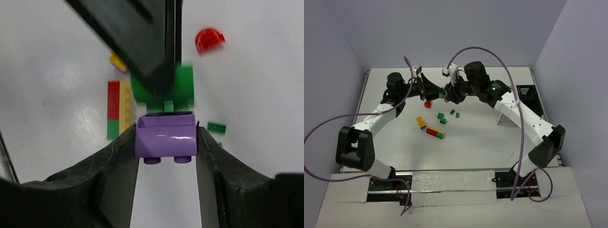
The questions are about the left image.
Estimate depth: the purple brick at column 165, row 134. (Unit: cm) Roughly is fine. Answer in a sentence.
Looking through the camera, the purple brick at column 165, row 134 is about 13 cm away.
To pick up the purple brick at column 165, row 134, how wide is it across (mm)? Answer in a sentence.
The estimated width of the purple brick at column 165, row 134 is 31 mm.
